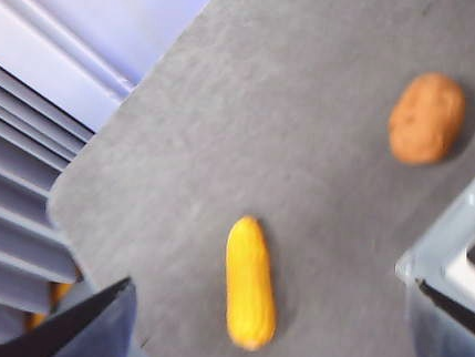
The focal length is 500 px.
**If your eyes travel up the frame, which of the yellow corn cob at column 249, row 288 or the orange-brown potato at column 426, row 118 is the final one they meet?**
the orange-brown potato

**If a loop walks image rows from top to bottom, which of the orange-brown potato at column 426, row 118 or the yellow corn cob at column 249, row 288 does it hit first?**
the orange-brown potato

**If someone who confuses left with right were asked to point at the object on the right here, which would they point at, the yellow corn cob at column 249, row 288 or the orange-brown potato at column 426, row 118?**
the yellow corn cob

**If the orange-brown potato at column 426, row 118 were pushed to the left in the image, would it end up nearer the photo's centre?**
yes

